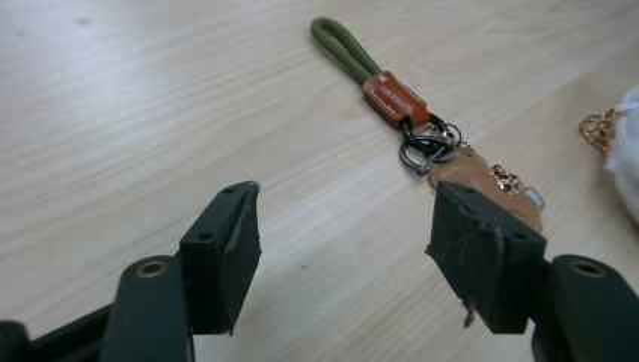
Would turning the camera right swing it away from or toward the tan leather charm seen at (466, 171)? Toward.
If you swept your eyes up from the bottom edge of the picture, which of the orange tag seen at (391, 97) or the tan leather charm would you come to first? The tan leather charm.
